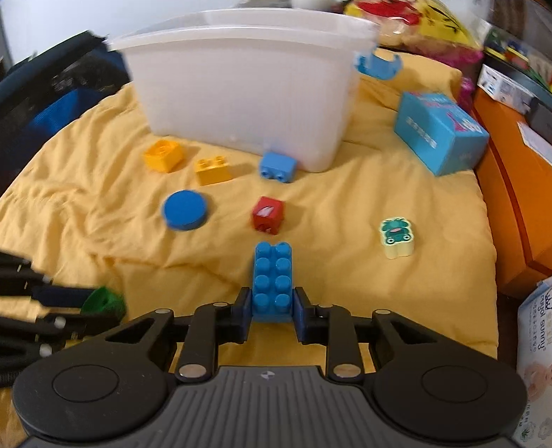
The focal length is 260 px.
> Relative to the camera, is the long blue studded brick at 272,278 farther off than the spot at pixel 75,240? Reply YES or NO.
NO
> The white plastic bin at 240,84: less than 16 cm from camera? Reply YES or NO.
NO
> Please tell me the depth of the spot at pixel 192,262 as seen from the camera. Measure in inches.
That's 7.4 in.
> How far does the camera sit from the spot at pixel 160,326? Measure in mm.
Estimated at 74 mm.
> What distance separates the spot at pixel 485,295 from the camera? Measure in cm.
Roughly 15.9 cm.
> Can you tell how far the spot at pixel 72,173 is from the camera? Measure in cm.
That's 25.8 cm.
